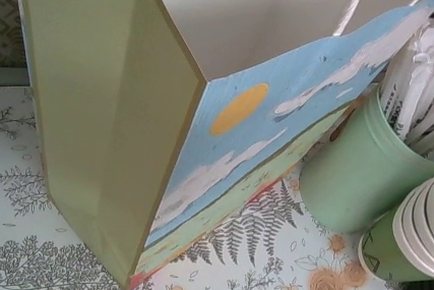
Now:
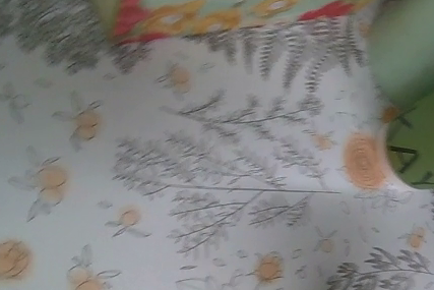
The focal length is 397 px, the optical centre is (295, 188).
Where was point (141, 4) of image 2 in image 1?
[143, 273]
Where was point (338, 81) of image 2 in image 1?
[289, 236]
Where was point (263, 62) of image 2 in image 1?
[231, 250]
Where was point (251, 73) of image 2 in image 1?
[225, 264]
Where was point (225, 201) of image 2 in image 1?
out of view
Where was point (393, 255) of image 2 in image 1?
out of view
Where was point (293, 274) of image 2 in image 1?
out of view
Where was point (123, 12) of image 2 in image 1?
[133, 282]
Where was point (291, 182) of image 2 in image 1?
out of view
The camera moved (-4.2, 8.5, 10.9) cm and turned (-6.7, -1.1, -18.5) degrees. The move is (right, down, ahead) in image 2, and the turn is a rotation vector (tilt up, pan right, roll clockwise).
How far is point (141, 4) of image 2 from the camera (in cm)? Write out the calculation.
Same point in image 1: (143, 273)
Lens distortion: small
With the camera's turn undone = (143, 273) rotated by (6.7, 1.1, 18.5) degrees = (142, 176)
Shift in y = 176 - 4 = 172 px
Pixels from centre = 176 - 188 = -12 px
Depth = (focal length × move down - pixels from centre × move ahead) / shift = (397 × 8.5 - (-12) × 10.9) / 172 = (3374.5 - (-130.8)) / 172 = 3505.3 / 172 = 20.4 cm
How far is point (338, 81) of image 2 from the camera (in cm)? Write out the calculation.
Same point in image 1: (289, 236)
Lens distortion: small
With the camera's turn undone = (289, 236) rotated by (6.7, 1.1, 18.5) degrees = (289, 187)
Shift in y = 187 - 81 = 106 px
Pixels from centre = 187 - 188 = -1 px
Depth = (focal length × move down - pixels from centre × move ahead) / shift = (397 × 8.5 - (-1) × 10.9) / 106 = (3374.5 - (-10.9)) / 106 = 3385.4 / 106 = 31.9 cm
